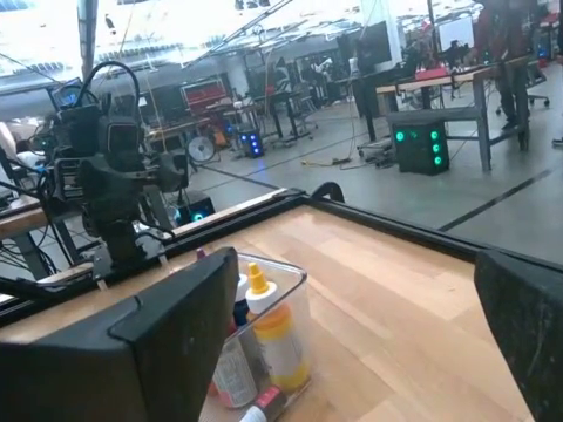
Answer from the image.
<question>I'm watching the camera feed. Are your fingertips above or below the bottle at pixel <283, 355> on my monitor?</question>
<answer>Above</answer>
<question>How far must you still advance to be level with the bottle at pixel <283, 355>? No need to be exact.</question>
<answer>0.15 m</answer>
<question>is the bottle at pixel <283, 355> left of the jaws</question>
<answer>Yes</answer>
